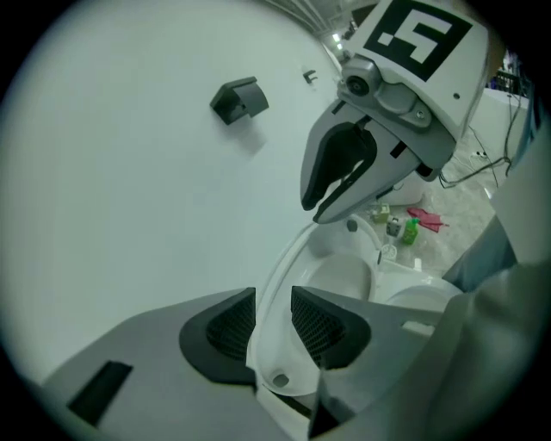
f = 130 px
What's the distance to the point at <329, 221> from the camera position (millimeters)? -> 118 millimeters
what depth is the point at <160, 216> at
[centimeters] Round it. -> 26 centimeters
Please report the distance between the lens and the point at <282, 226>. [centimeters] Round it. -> 60 centimeters
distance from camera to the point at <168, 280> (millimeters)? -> 272 millimeters
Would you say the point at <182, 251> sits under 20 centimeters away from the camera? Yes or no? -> no
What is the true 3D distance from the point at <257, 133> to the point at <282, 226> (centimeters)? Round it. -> 42 centimeters
